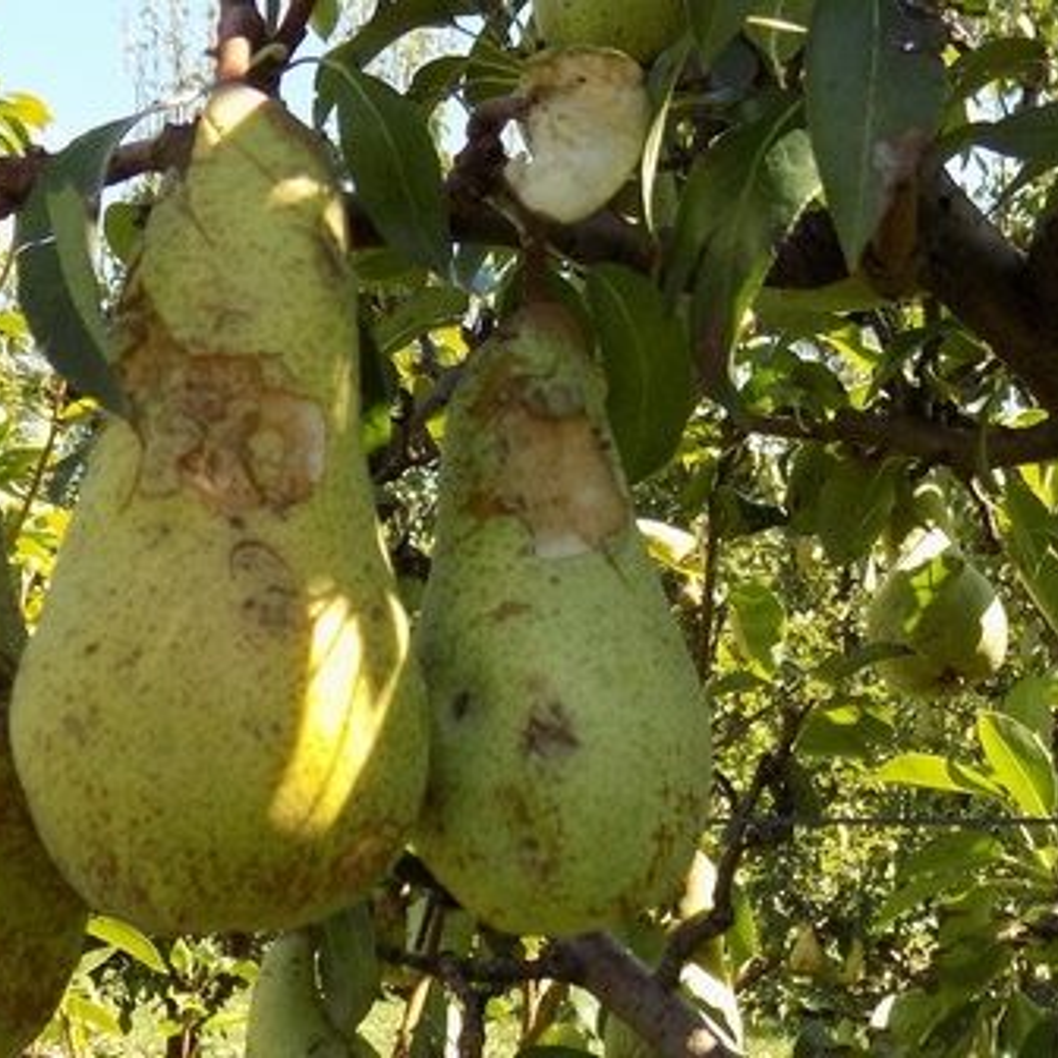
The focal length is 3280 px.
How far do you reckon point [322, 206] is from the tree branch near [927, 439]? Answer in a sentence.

The Euclidean distance from point [322, 206] to the tree branch near [927, 439] measures 12.8 inches.

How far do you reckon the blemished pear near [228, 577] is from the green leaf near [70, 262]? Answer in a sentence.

The Euclidean distance from the blemished pear near [228, 577] to the green leaf near [70, 262] measures 2.1 inches.

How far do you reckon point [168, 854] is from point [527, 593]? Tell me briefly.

The Euclidean distance from point [168, 854] to point [527, 593] measures 3.3 inches.

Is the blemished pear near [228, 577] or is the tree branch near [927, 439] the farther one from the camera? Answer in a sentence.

Of the blemished pear near [228, 577] and the tree branch near [927, 439], the one sitting further away is the tree branch.

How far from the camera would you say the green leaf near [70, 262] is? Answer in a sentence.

The estimated depth of the green leaf near [70, 262] from the camera is 19.3 inches.

